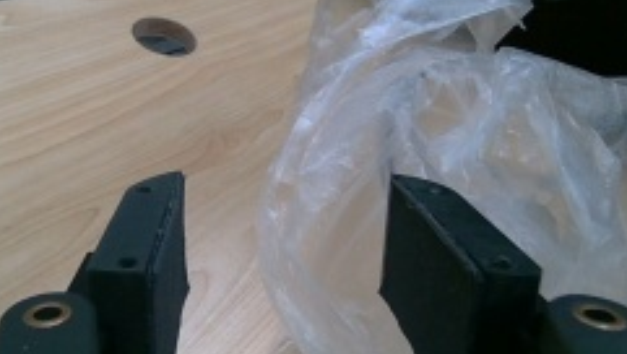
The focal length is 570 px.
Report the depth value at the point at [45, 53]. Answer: 35.2 centimeters.
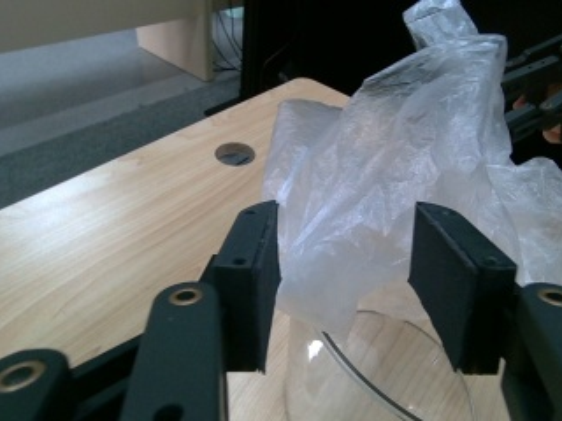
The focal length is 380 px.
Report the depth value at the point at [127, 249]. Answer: 35.8 centimeters.
